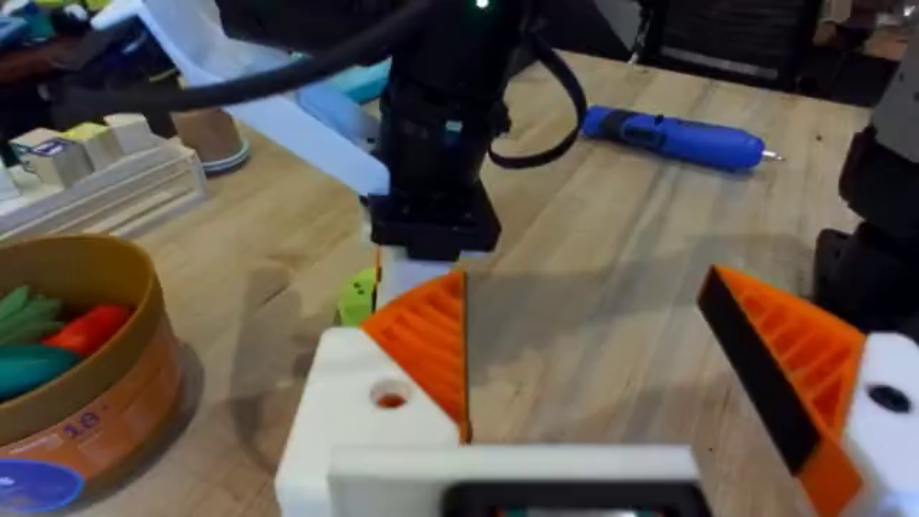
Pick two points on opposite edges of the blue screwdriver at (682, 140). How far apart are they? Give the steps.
Physical size ≈ 4.1 cm
Endpoints: (679, 158), (687, 122)
Size in pixels = √((687 − 679)² + (158 − 122)²) = 37 px
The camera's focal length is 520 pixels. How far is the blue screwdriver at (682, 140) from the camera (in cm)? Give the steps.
Depth = focal length × physical size / size in pixels = 520 × 4.1 / 37 = 57.6 cm
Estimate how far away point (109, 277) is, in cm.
33.3
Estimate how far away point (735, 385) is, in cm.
36.3
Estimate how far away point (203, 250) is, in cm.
46.8
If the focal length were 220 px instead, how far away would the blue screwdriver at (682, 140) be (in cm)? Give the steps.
Depth = focal length × physical size / size in pixels = 220 × 4.1 / 37 = 24.4 cm
